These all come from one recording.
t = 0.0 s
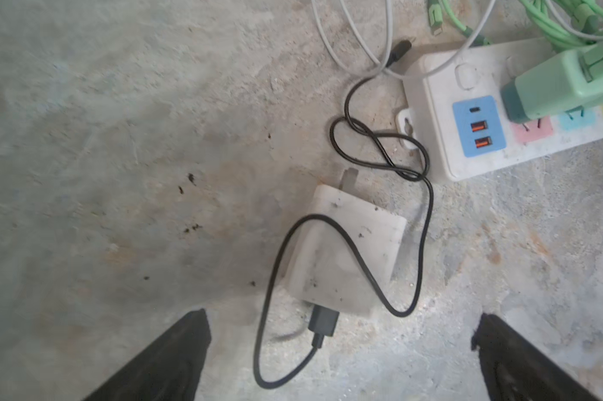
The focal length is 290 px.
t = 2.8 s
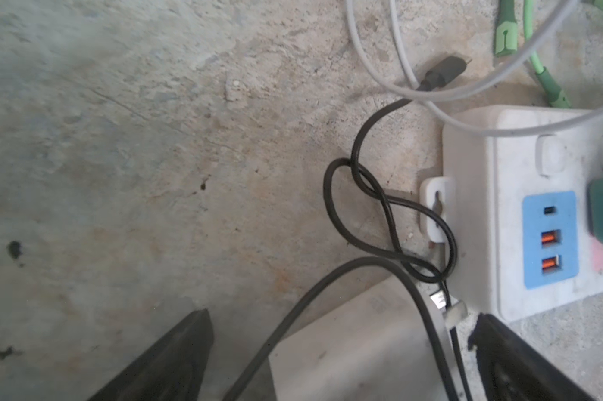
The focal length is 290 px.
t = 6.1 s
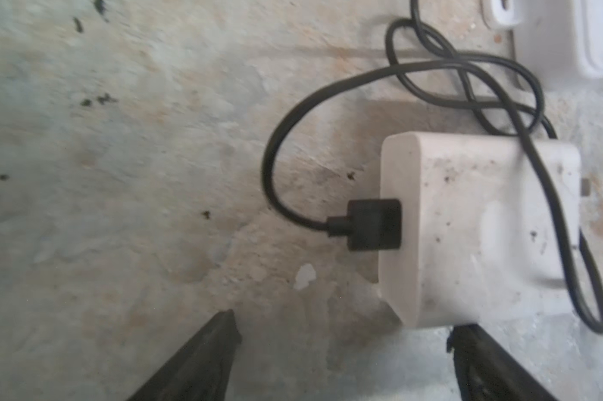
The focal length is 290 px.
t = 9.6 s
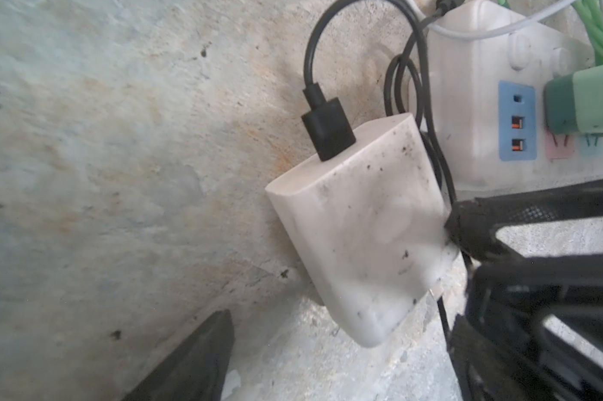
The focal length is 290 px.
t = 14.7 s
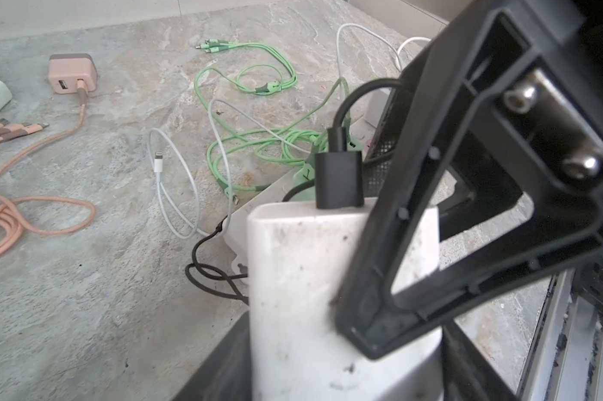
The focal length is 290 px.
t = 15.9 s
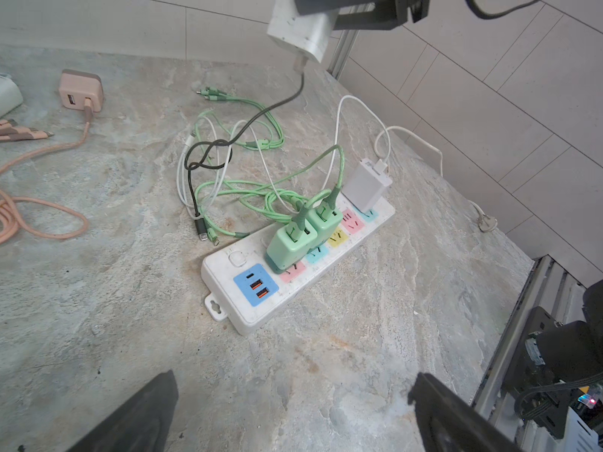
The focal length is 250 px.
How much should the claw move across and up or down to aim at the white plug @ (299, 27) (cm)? 0.8cm right and 14.6cm up.
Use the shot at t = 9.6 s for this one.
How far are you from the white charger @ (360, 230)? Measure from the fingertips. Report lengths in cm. 3.1cm.
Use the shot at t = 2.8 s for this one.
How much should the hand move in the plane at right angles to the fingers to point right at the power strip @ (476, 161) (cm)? 5.3cm right and 3.6cm up.
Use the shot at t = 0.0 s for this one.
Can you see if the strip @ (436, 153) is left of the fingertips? No.
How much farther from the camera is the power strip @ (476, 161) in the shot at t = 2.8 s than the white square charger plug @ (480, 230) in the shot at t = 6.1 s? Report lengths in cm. 3.0cm.
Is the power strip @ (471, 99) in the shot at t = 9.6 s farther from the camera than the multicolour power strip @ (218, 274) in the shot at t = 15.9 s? No.
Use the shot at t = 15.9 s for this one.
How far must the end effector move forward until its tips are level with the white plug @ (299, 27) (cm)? 22.5cm.
